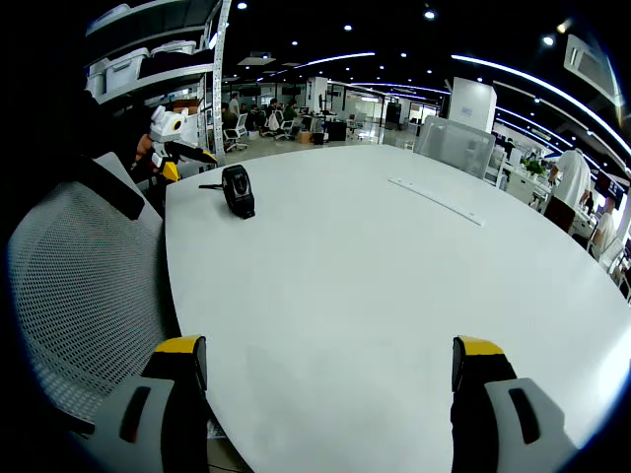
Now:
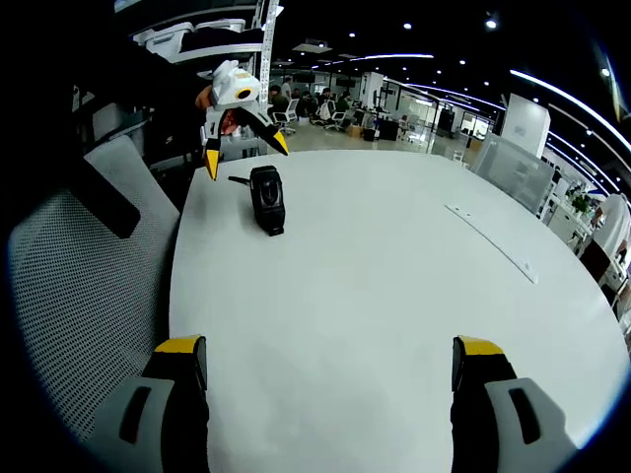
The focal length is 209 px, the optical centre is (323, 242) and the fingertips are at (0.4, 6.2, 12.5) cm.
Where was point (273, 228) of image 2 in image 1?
[246, 212]
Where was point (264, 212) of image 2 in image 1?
[237, 200]
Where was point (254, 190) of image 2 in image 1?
[227, 185]
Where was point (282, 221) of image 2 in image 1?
[252, 206]
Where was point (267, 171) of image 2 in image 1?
[236, 169]
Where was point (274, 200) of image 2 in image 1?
[244, 190]
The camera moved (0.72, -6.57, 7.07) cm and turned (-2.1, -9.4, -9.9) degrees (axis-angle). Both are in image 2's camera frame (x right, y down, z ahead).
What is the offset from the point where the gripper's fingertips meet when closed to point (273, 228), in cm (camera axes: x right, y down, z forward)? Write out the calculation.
In image 1: (246, 212)
Lens distortion: too large to triangulate
Estimated depth ≈ 30.9 cm
Right of the camera = (x - centre x) × depth / focal length = (273 - 323) × 30.9 / 209 = -7.4 cm
Down from the camera = (y - centre y) × depth / focal length = (228 - 242) × 30.9 / 209 = -2.1 cm
Offset = (right, down, depth) - fingertips = (-7.4, -2.1, 30.9) - (0.4, 6.2, 12.5) = (-7.8, -8.3, 18.4) cm
Is that point where the fingertips would close? no
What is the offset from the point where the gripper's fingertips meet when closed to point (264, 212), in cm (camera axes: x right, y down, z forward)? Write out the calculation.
In image 1: (237, 200)
Lens distortion: too large to triangulate
Estimated depth ≈ 30.1 cm
Right of the camera ≈ -8.8 cm
Down from the camera ≈ -4.4 cm
Offset = (right, down, depth) - fingertips = (-8.8, -4.4, 30.1) - (0.4, 6.2, 12.5) = (-9.2, -10.6, 17.6) cm
Is that point where the fingertips would close? no
